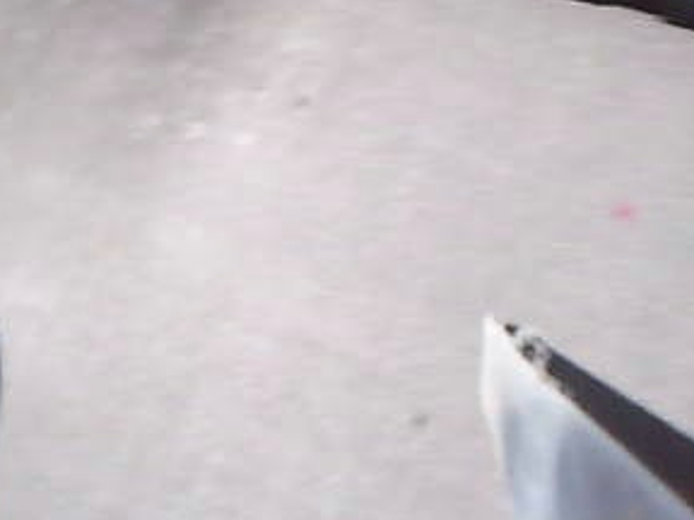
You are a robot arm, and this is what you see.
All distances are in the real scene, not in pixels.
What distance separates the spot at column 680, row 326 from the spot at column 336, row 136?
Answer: 17.5 centimetres.
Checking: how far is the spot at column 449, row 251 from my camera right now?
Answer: 49.8 centimetres.
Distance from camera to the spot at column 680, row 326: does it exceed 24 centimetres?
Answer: Yes.
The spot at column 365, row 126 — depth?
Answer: 52.5 centimetres.
